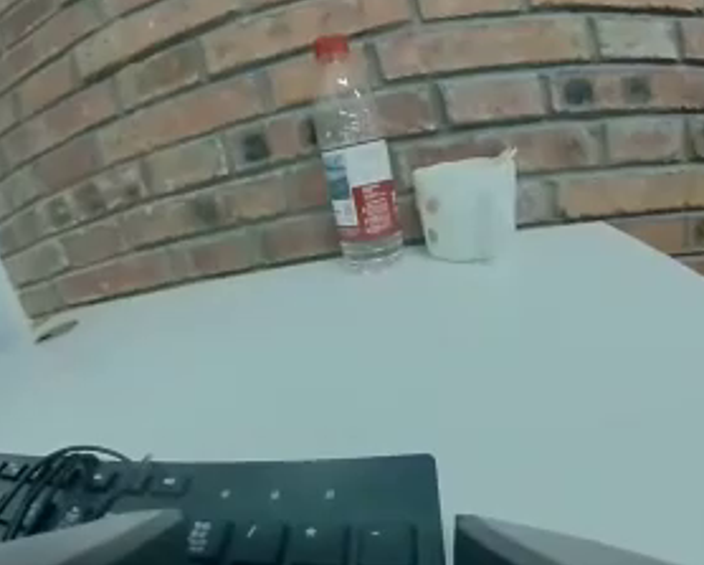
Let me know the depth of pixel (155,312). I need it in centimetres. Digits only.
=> 40.9
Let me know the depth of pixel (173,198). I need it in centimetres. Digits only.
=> 45.2
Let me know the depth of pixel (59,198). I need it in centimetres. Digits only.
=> 46.1
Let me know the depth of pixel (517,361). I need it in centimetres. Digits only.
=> 20.4
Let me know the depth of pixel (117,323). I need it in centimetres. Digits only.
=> 40.8
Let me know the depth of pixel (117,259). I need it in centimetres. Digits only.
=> 48.7
